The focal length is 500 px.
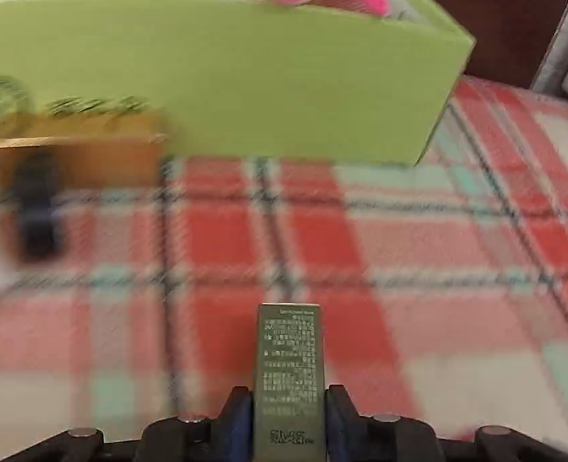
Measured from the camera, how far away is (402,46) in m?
0.22

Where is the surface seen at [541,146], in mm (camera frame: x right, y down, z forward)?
(200, -70, 350)

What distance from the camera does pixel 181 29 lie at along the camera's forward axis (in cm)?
19.5

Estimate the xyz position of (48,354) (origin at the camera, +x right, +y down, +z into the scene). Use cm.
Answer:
(-8.5, 4.3, 16.1)

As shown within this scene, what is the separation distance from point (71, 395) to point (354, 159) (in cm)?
19.1

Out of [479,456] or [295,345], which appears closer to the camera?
[479,456]

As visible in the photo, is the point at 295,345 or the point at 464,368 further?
the point at 464,368

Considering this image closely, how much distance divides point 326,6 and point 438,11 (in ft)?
0.26

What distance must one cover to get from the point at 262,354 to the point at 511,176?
0.797 feet

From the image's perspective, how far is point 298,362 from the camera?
0.14 meters

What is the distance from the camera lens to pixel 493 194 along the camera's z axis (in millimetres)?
293

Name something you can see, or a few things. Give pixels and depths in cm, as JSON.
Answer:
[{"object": "green open box", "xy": [180, 81], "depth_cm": 21.5}, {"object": "black tape roll", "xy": [37, 211], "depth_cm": 17.4}, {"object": "small olive-green box", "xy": [290, 391], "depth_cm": 13.3}, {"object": "gold box", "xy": [94, 151], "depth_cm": 20.7}]

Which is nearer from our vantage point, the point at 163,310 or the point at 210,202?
the point at 163,310

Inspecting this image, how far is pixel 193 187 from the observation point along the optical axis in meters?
0.24

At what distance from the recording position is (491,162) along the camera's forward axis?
31.6 cm

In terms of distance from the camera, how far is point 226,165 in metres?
0.25

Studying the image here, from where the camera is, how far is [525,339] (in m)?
0.22
